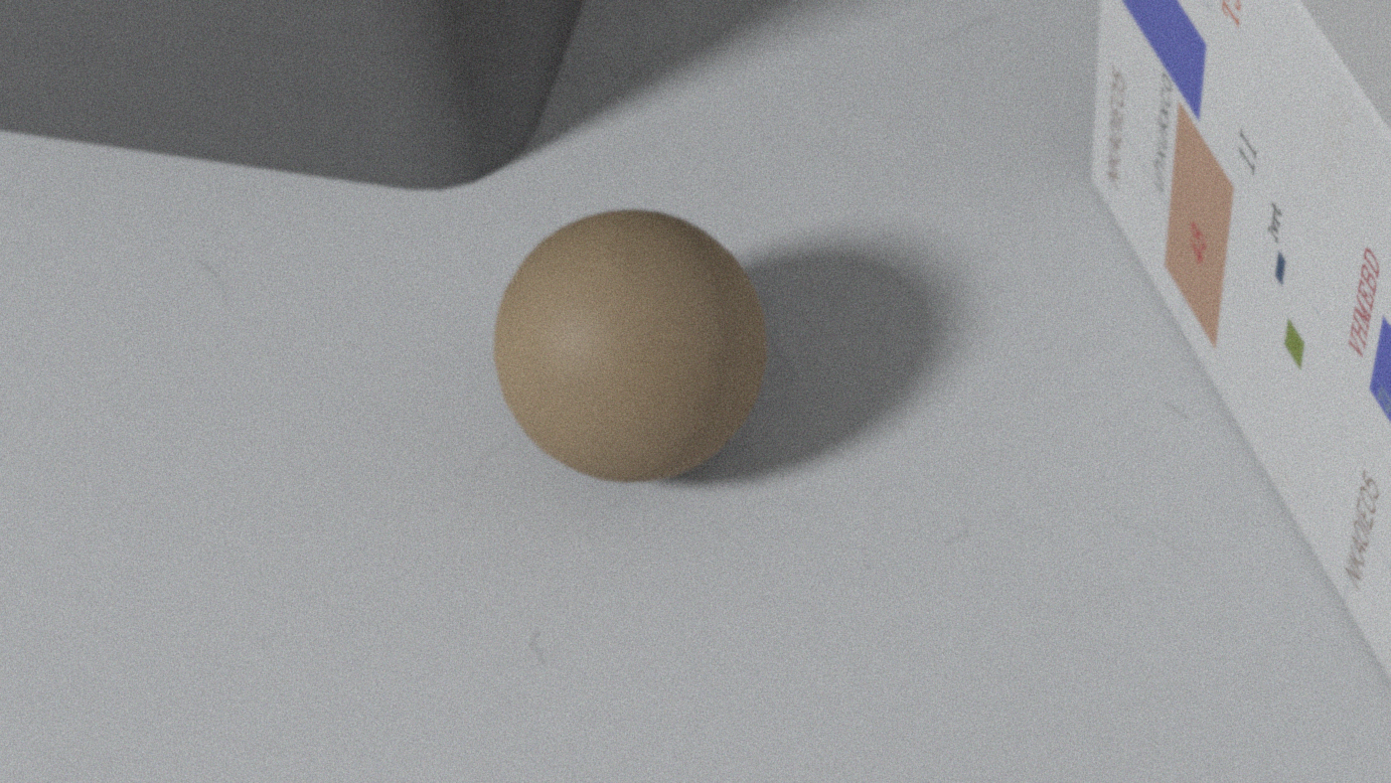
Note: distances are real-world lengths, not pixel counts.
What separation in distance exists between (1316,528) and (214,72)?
7.78 inches

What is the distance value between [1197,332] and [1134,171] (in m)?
0.028

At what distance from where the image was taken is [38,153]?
0.516 m

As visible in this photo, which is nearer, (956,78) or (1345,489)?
(1345,489)

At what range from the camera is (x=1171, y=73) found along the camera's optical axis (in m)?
0.437

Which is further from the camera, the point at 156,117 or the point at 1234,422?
the point at 156,117

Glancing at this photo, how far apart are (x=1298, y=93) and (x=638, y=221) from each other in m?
0.105

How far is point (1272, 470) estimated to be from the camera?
0.452 m

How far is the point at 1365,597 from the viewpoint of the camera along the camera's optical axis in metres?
0.431

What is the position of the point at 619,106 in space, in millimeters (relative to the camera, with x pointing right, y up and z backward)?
(-13, 50, -512)

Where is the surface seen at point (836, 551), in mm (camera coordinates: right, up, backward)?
(22, -25, -454)

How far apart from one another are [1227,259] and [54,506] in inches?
7.53

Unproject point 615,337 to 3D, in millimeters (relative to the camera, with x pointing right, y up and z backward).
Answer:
(-12, 8, -432)

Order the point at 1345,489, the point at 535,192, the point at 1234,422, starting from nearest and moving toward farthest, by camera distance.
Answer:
1. the point at 1345,489
2. the point at 1234,422
3. the point at 535,192

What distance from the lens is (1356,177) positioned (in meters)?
0.381

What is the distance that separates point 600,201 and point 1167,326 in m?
0.099

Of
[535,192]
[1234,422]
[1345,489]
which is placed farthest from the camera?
[535,192]

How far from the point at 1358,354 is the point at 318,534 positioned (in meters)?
0.167

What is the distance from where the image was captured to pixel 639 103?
0.512 metres

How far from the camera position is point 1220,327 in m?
0.454

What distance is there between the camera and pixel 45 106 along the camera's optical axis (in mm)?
510

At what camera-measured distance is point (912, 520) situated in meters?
0.456
